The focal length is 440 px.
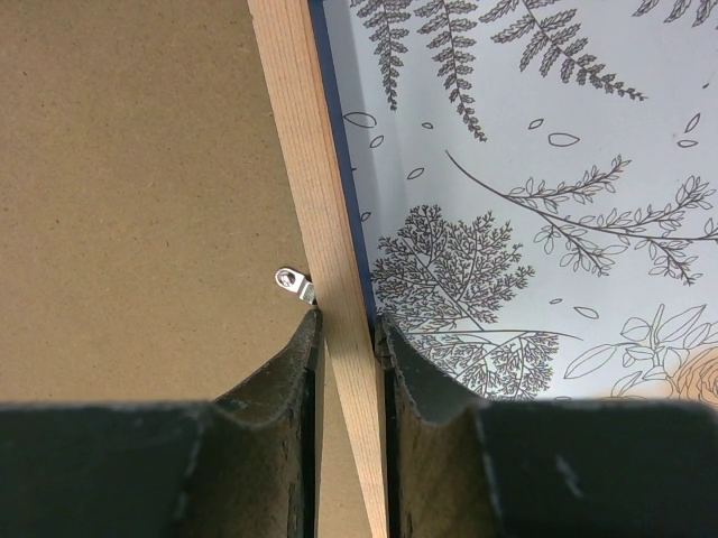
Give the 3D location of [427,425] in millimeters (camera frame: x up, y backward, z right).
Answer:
(-22, -62, 10)

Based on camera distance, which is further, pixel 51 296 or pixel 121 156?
pixel 51 296

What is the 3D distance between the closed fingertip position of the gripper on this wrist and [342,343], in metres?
0.008

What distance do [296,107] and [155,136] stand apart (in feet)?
0.168

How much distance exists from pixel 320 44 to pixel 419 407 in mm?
100

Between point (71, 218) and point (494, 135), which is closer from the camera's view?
point (494, 135)

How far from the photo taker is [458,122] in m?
0.130

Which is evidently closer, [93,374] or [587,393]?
[587,393]

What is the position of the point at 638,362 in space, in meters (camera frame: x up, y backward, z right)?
(-0.032, -0.154, 0.100)

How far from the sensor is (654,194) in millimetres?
131

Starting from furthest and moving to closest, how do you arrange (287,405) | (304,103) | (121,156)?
(121,156), (304,103), (287,405)

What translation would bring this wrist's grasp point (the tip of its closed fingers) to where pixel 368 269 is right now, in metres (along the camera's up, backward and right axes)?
(0.018, -0.002, 0.006)

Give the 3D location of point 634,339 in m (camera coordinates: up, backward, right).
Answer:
(-0.024, -0.150, 0.096)

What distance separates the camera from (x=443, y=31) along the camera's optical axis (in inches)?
4.77

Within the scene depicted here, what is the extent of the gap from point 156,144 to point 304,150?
0.170 ft

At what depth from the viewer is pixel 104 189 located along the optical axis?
0.494ft

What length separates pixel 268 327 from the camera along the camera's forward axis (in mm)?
165

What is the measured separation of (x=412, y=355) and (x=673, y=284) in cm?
9.8

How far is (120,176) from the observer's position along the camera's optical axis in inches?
5.82

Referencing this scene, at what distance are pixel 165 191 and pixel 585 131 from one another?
133 millimetres

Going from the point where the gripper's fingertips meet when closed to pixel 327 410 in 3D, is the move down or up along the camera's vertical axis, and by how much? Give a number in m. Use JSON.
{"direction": "down", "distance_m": 0.039}

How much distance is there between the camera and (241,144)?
138mm

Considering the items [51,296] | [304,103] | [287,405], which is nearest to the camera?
[287,405]

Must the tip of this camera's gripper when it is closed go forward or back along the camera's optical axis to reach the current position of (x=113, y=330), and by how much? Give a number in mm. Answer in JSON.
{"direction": "forward", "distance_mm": 25}

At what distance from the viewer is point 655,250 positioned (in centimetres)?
13.7

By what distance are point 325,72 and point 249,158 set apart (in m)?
0.037

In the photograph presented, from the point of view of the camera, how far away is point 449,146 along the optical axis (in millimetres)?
133
